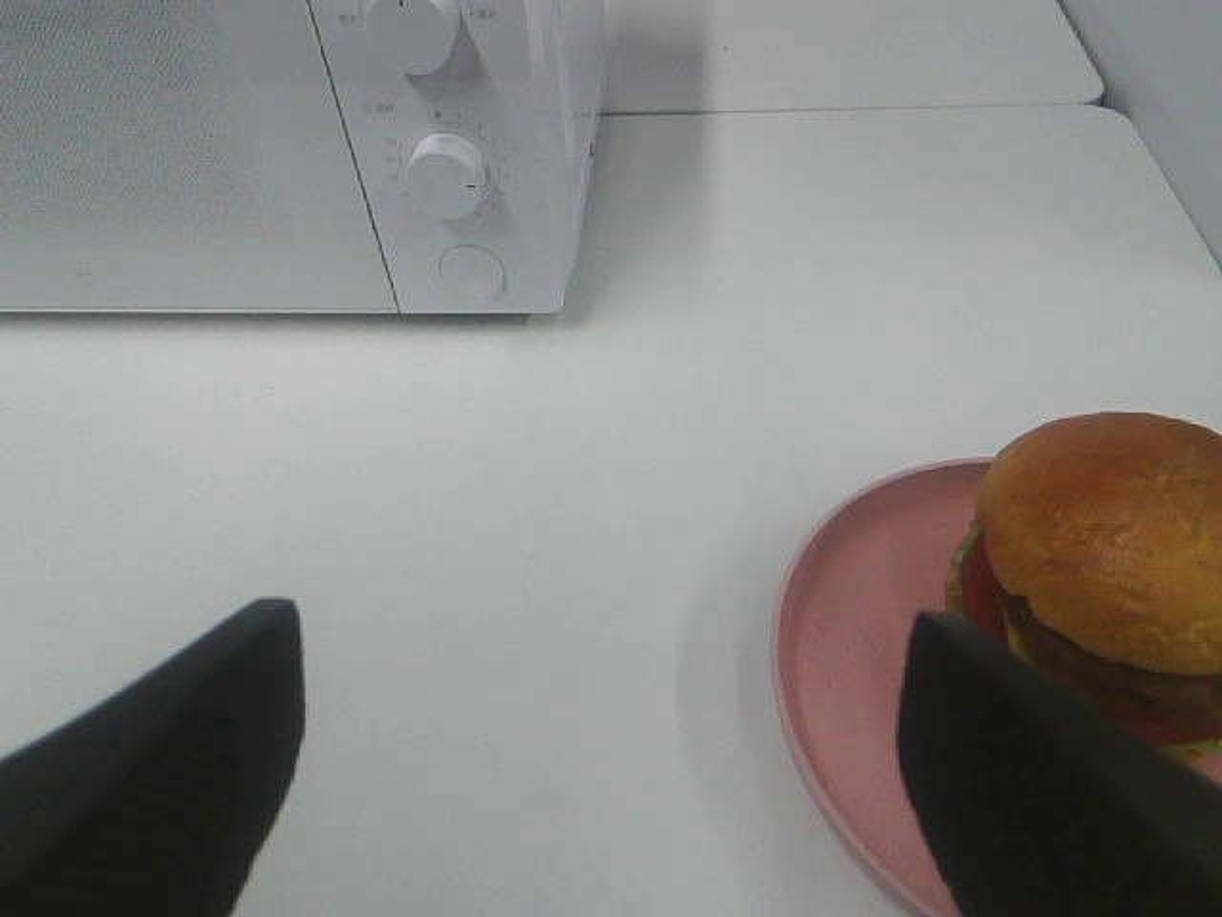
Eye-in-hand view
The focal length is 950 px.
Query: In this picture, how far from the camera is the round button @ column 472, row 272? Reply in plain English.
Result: Looking through the camera, the round button @ column 472, row 272 is about 50.6 centimetres away.
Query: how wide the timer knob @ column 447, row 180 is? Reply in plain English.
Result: The span of the timer knob @ column 447, row 180 from edge to edge is 3.7 centimetres.
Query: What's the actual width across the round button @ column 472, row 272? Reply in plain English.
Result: The real-world width of the round button @ column 472, row 272 is close to 3.5 centimetres.
